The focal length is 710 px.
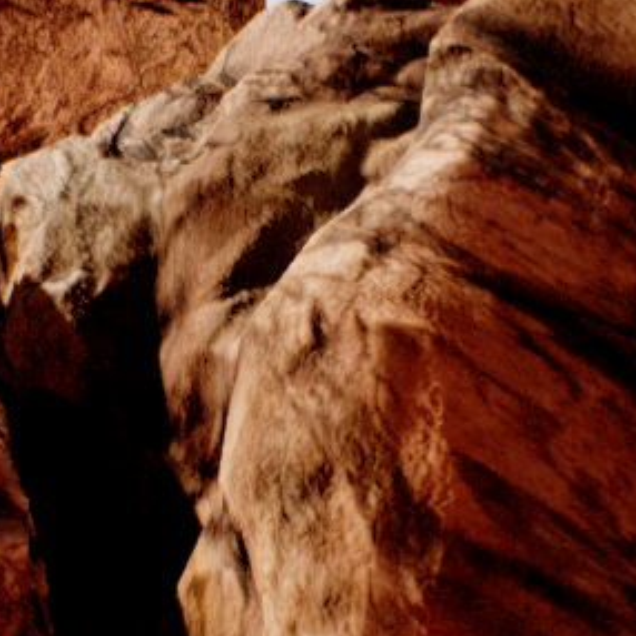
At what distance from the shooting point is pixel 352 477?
4.83 m

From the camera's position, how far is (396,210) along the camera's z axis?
608cm

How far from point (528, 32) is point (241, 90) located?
502 centimetres

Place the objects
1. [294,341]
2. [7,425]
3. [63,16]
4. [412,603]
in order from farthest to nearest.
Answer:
1. [63,16]
2. [7,425]
3. [294,341]
4. [412,603]

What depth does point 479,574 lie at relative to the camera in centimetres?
461

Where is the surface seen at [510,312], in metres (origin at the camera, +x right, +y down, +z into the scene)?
(1.52, -0.04, 5.84)

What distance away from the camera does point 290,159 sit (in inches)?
343

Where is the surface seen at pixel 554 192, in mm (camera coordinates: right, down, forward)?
(2203, -1170, 6903)

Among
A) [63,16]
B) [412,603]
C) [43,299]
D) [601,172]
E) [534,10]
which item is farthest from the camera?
[63,16]

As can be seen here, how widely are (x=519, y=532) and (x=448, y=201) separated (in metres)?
2.86

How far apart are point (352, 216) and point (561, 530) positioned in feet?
9.49

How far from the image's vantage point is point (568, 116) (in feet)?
24.1

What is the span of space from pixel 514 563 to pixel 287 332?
2.23 meters

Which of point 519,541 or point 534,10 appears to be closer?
point 519,541

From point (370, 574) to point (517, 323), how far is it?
2.38 meters

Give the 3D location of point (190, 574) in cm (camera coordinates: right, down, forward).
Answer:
(-129, 258, 698)

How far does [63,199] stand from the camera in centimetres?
1018

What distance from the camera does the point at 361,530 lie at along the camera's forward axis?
4.66 meters

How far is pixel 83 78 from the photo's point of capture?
2825 centimetres

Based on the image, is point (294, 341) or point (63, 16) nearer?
point (294, 341)

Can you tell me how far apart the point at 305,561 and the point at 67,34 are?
27.5 m

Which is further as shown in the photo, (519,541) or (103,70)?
(103,70)

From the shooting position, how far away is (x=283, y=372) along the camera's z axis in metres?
5.36
